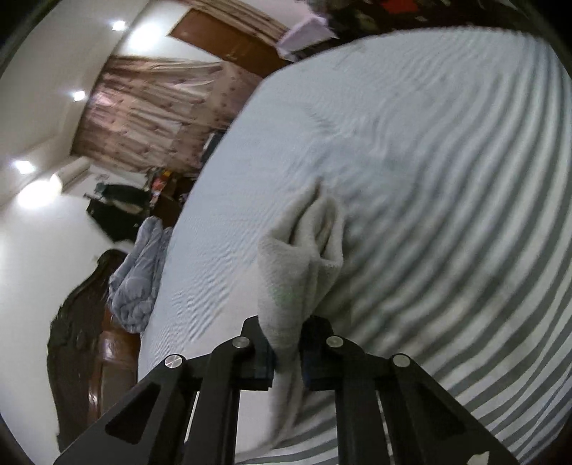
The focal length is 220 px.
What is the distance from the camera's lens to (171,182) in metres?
2.89

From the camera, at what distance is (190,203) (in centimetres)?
117.0

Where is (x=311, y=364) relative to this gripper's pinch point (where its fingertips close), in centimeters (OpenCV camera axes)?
(0.8, 0.5, -6.3)

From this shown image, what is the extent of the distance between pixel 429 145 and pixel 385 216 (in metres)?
0.07

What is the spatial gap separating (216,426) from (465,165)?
181 mm

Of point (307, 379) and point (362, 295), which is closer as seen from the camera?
point (307, 379)

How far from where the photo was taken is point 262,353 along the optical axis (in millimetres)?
74

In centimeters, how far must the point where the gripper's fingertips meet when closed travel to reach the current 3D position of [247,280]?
14.9

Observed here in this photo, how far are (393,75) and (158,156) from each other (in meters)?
3.54

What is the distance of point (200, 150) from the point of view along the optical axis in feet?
9.81

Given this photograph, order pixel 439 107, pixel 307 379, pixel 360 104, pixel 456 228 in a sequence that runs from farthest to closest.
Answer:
pixel 360 104
pixel 439 107
pixel 456 228
pixel 307 379

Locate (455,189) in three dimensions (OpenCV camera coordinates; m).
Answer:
(0.108, -0.034, 0.104)

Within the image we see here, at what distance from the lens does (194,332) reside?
374 millimetres

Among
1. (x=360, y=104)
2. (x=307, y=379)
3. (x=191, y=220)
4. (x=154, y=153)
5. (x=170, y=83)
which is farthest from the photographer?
(x=154, y=153)

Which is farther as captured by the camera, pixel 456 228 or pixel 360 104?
pixel 360 104

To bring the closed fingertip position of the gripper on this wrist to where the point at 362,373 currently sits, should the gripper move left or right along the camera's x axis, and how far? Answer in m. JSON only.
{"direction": "right", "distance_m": 0.024}

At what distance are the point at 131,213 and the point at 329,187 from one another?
267.5cm

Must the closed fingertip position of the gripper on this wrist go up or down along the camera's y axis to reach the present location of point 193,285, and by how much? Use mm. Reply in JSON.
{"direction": "down", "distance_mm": 64}

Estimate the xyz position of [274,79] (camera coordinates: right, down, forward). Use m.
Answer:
(-0.047, -0.754, 0.809)

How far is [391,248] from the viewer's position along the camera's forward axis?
0.434 ft

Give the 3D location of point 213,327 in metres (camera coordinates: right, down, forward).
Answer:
(-0.108, 0.129, 0.308)

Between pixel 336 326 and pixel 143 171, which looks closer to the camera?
pixel 336 326

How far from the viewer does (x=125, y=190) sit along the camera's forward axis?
1.98m

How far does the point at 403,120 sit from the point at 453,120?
0.168ft

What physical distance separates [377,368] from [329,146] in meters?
0.24

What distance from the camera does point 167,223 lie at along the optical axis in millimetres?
2404

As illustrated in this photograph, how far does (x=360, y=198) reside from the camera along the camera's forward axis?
17.0cm
